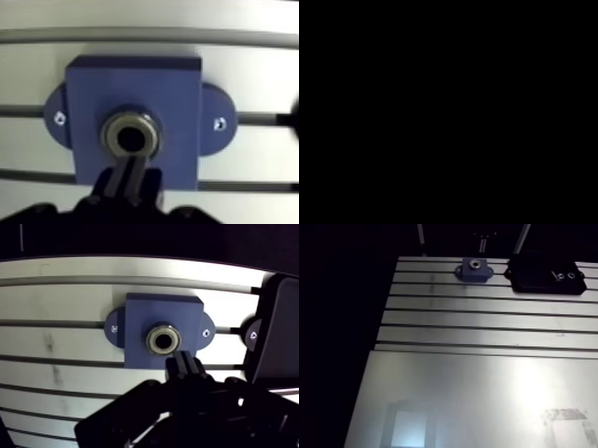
Pixel <221, 192> lies at roughly 0.266 meters from the camera.
Of pixel <114, 182> and pixel <260, 151>, the one with the larger depth is pixel <260, 151>.
From where the picture was taken, pixel <295, 163> is about 0.250 meters away.
The segment joining pixel <221, 192> and pixel <260, 151> has a length of 0.040 meters.
Between pixel <200, 33> and pixel <16, 135>, the distance is 0.140 meters.
Comparing how far pixel <167, 45> and pixel <16, 135> are from the camera, the farther is pixel <16, 135>.
